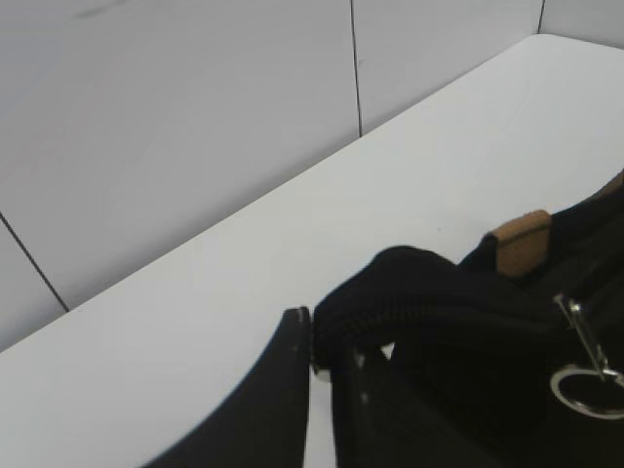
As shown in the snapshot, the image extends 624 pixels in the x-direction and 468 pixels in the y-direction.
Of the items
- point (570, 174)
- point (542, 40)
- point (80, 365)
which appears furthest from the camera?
point (542, 40)

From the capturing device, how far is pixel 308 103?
48.9 cm

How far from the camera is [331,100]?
0.509 meters

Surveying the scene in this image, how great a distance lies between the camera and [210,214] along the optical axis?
46.3 cm

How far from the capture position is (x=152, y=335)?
350mm

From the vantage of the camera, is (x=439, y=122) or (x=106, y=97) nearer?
(x=106, y=97)

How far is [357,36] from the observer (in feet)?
1.619

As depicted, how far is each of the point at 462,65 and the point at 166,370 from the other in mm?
519

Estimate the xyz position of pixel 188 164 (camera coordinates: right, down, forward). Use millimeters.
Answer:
(-110, -48, 428)

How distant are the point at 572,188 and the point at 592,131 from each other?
0.109 m

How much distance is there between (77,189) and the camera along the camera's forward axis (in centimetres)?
37.3

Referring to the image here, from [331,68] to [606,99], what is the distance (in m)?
0.314

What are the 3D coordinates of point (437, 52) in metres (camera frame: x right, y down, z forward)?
(0.152, -0.201, 0.584)

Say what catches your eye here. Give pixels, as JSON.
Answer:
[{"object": "bag", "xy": [507, 390]}]

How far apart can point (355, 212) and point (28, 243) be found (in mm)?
264

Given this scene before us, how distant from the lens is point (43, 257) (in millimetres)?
374

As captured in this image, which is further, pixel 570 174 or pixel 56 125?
pixel 570 174

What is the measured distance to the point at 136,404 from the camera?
1.013ft
